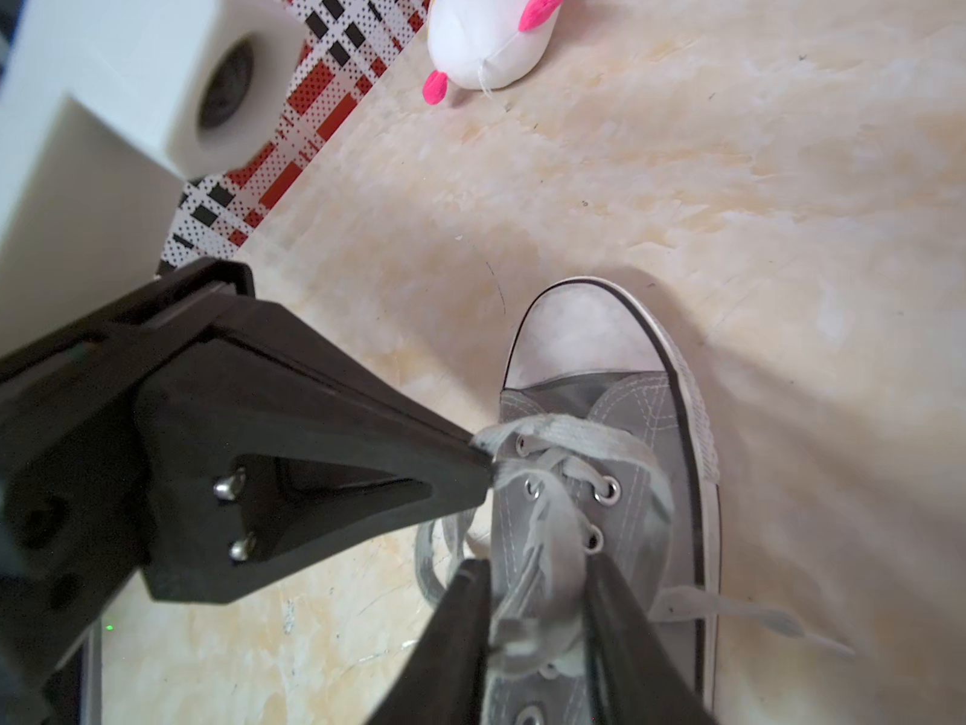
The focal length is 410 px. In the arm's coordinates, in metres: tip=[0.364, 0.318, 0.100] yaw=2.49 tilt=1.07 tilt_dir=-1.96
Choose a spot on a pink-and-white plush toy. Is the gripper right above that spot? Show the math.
Pink-and-white plush toy: pixel (488, 44)
Going straight down, the gripper lands at: (532, 587)
Offset right in the image ≈ -0.048 m
Offset up in the image ≈ 0.340 m
Image right, in the arm's axes = (cos(yaw), sin(yaw)) = (cos(2.49), sin(2.49)) = (-0.795, 0.606)
Image up, in the arm's axes = (-sin(yaw), cos(yaw)) = (-0.606, -0.795)
Move = offset right × image right + offset up × image up = -0.048 × (-0.795, 0.606) + 0.340 × (-0.606, -0.795) = (-0.168, -0.299) m
Goal = tip + move = (0.364, 0.318) + (-0.168, -0.299) = (0.196, 0.019) m
Distance to move = √((-0.168)² + (-0.299)²) = 0.343 m
Lined up (within 0.02 m)? 0.343 ≥ 0.02, so no
